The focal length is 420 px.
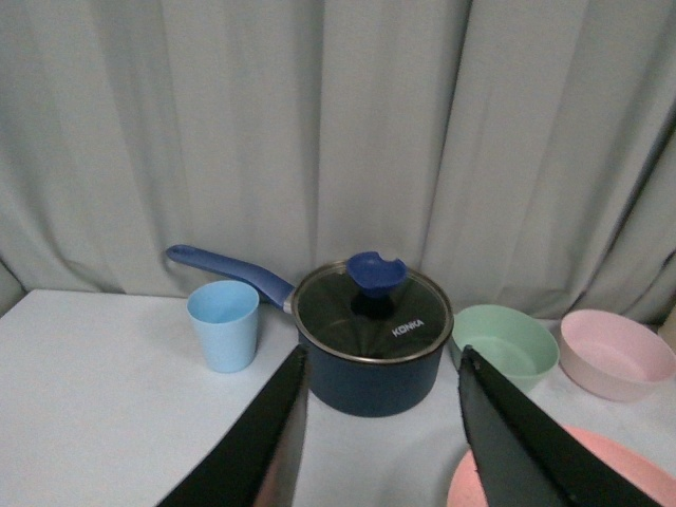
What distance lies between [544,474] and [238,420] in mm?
51

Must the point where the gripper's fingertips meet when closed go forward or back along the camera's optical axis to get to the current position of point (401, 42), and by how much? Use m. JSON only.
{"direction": "forward", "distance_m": 0.269}

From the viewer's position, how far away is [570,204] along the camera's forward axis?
1.563 feet

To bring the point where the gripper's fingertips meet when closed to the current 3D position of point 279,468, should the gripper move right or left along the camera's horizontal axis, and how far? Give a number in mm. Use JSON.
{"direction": "left", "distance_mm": 19}

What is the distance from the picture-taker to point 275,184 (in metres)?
0.46

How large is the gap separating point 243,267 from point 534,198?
34.2 centimetres

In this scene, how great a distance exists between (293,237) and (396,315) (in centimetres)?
15.9

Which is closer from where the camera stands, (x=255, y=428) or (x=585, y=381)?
(x=255, y=428)

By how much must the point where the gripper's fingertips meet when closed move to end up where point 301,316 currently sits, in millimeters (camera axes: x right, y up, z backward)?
(-46, -37, -332)

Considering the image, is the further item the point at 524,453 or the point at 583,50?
the point at 583,50

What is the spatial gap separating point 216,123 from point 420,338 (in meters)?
0.29

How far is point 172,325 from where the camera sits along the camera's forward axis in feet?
1.80

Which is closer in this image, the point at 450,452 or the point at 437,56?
the point at 437,56

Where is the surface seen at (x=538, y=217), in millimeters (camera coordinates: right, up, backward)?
(232, 49, -485)

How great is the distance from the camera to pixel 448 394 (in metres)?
0.47

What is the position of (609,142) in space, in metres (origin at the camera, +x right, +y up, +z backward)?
(0.279, 0.121, -0.429)

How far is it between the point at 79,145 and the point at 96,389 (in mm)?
261

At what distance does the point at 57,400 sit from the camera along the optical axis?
442mm

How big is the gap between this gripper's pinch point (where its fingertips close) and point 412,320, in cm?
33.5

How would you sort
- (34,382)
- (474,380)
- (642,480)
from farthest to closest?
(34,382) → (642,480) → (474,380)

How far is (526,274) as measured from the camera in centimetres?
53.9

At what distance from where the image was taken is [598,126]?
1.380 ft

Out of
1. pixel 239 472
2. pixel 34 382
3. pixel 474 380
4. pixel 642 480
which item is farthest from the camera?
pixel 34 382

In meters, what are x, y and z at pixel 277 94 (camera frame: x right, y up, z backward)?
(-0.058, 0.160, -0.407)

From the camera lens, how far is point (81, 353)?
50.0 centimetres

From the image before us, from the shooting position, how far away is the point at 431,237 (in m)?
0.49

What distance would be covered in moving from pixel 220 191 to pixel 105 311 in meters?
0.26
